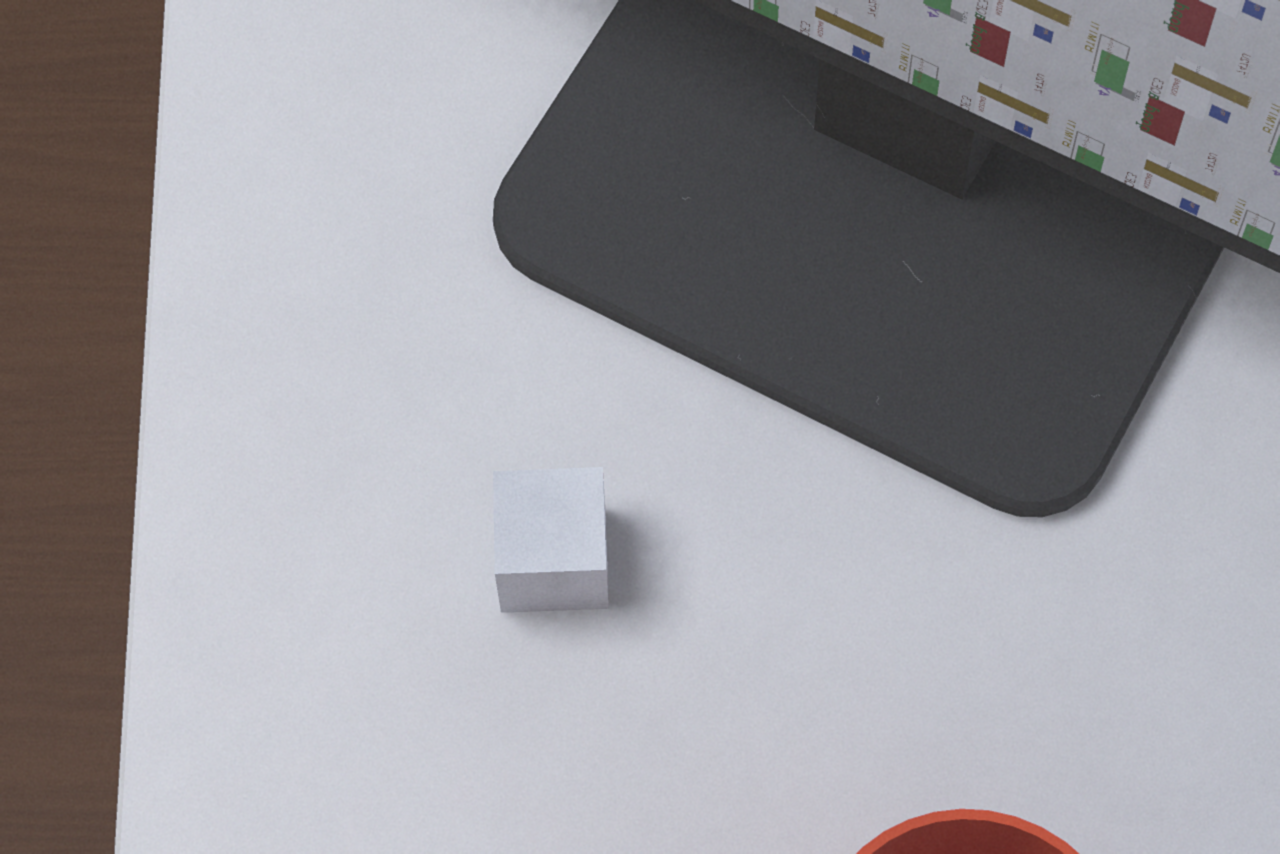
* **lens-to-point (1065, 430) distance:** 95.0 cm.
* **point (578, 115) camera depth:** 99.9 cm.
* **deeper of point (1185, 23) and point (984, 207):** Point (984, 207).
